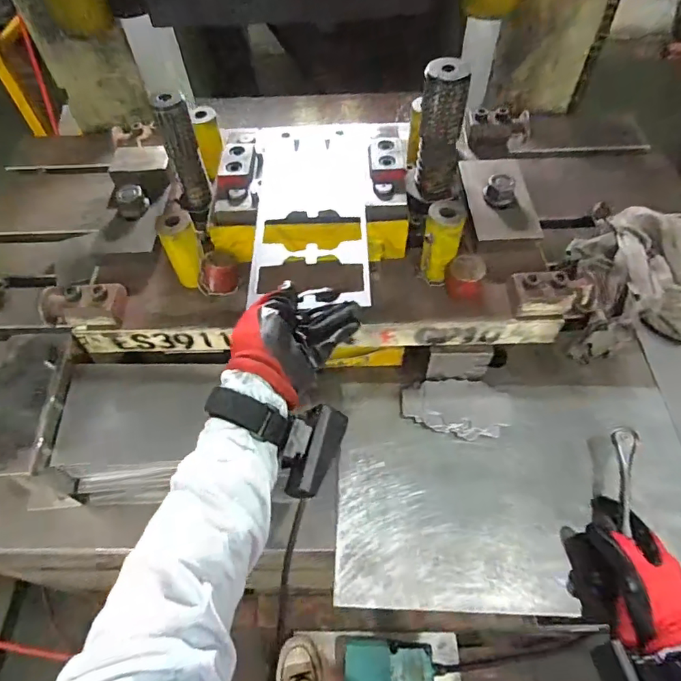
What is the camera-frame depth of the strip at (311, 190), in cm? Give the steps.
Edge pixels: (342, 126), (342, 297)
True size parallel to the image plane ≈ 19.6 cm
Apparent size = 297 − 126 = 171 px
Focal length ≈ 490 px
Distance from the camera = focal length × true size / apparent size = 490 × 19.6 / 171 = 56.2 cm
